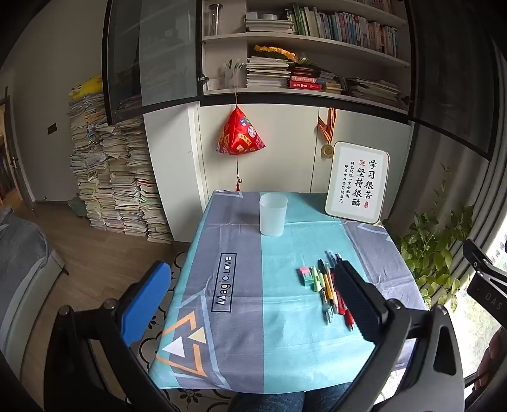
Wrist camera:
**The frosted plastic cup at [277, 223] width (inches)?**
That'd be about 2.5 in.

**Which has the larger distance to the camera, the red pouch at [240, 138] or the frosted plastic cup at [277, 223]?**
The red pouch is more distant.

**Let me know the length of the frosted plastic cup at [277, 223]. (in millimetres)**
Roughly 116 mm.

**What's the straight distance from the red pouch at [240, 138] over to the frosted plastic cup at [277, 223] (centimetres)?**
Just about 36.9 cm.

